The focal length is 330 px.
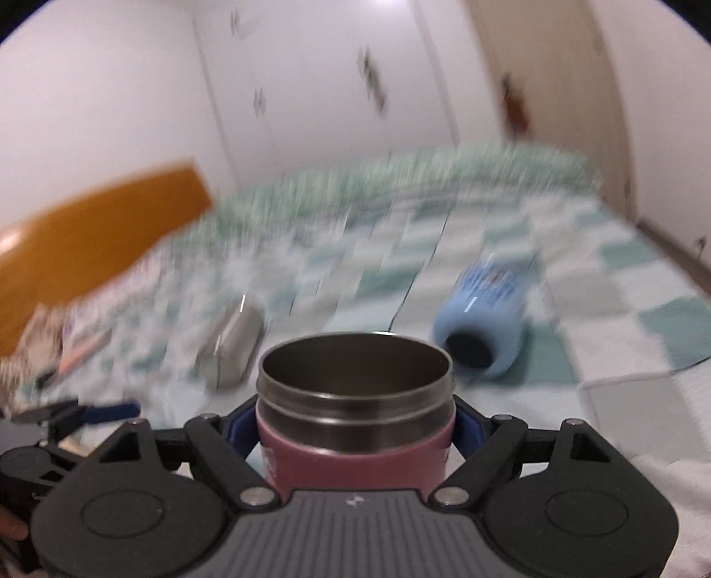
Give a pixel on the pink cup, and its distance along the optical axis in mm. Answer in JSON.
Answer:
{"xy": [356, 458], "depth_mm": 91}

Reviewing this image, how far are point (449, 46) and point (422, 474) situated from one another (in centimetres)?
226.8

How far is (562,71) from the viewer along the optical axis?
1.294 m

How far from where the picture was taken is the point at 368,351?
0.475 feet

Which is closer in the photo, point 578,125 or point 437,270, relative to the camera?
point 437,270

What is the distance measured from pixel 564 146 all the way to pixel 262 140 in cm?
212.5

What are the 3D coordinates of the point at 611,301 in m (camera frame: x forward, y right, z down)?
(0.292, 0.285, -0.021)

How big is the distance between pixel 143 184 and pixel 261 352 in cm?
180.3

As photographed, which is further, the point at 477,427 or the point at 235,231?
the point at 235,231

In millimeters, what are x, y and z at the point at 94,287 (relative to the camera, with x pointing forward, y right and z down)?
(1221, -1289, -157)

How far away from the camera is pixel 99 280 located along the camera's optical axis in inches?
49.21

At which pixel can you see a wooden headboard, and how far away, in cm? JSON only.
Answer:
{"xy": [89, 231], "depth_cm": 119.8}

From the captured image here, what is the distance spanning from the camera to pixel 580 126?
144.3 centimetres

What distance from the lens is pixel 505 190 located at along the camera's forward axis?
2.656 feet

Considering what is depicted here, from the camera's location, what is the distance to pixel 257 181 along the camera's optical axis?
7.758 feet

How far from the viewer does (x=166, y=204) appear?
1.691 meters

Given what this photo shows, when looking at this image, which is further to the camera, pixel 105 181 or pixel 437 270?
pixel 105 181

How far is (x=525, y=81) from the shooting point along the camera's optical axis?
1.430m

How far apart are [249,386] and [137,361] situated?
30.1 cm
